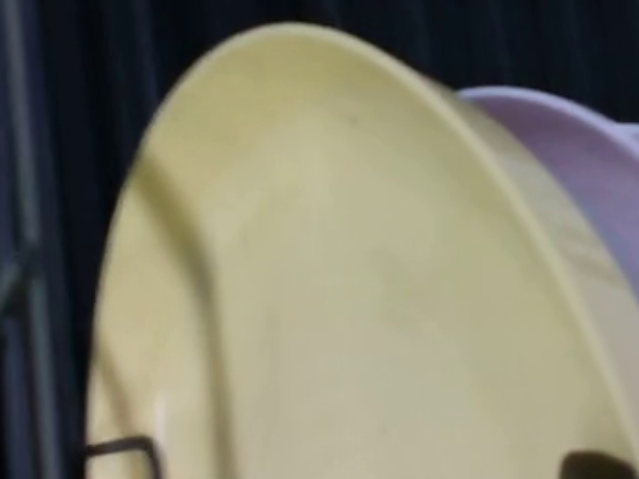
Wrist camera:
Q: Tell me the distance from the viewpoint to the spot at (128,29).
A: 35.6 cm
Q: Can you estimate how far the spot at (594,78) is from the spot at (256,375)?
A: 20.9 cm
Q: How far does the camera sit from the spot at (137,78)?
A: 35.3 cm
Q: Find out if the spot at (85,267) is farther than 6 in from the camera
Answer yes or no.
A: Yes
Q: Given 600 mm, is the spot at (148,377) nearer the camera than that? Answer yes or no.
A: Yes
